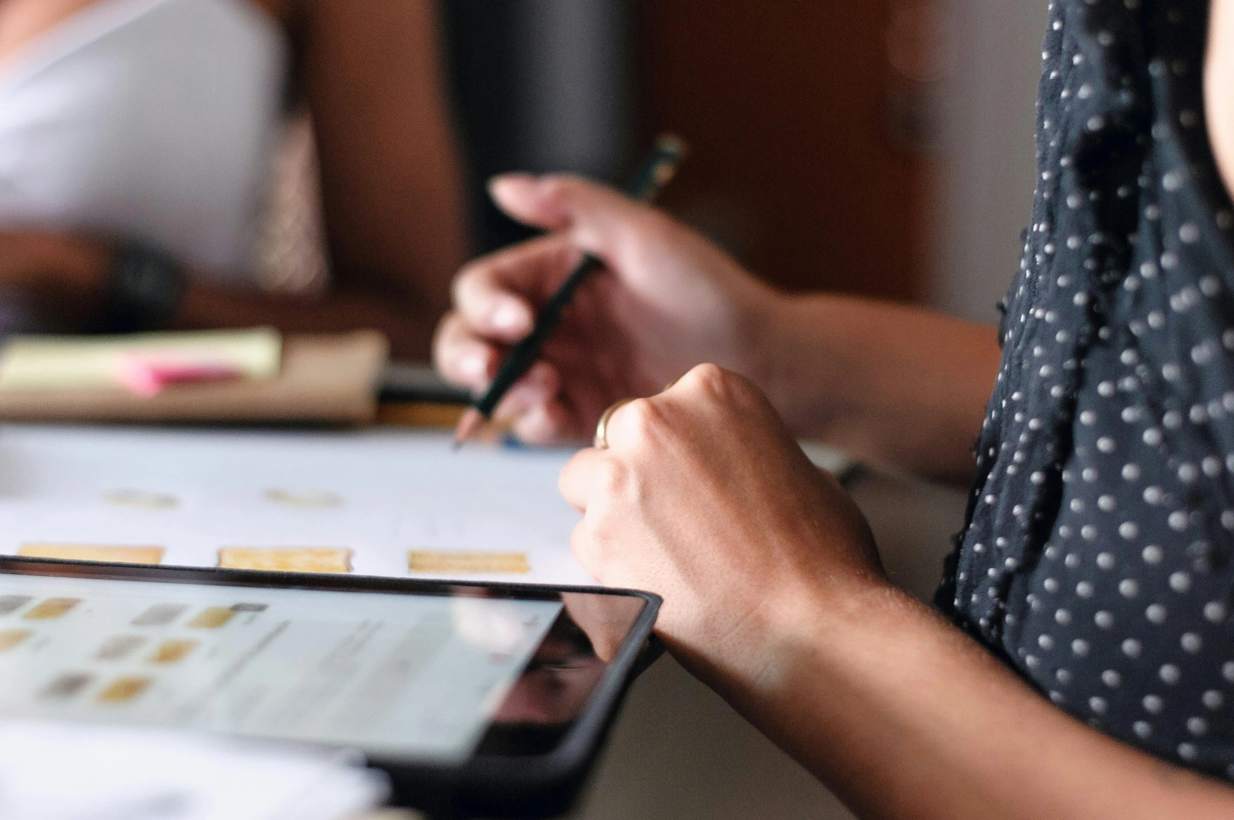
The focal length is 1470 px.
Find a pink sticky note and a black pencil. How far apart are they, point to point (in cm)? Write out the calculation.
Pink sticky note: at (168, 373), depth: about 64.9 cm
Black pencil: at (565, 293), depth: about 66.0 cm
Gap across the image: about 17.8 cm
Depth gap = 66.0 - 64.9 = 1.1 cm
Distance = sqrt(gap across the image^2 + depth gap^2) = sqrt(17.8^2 + 1.1^2) = 17.8 cm
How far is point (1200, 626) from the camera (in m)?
0.40
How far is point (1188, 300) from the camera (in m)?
0.40
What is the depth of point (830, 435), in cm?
65.3
